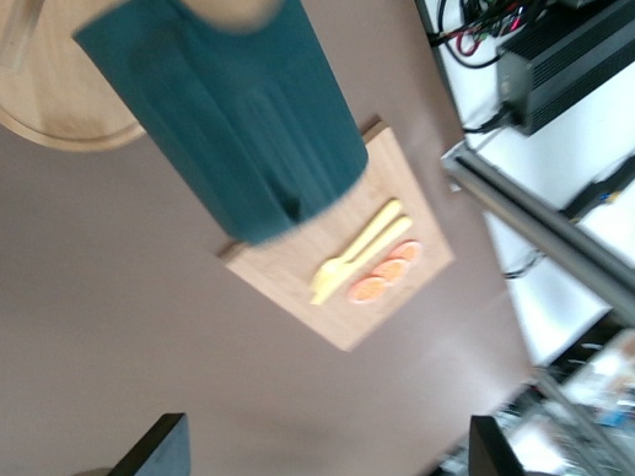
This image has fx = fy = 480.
In the plane at right angles to the fingers, the tool must move to align with the cup by 3 cm left and 11 cm up.
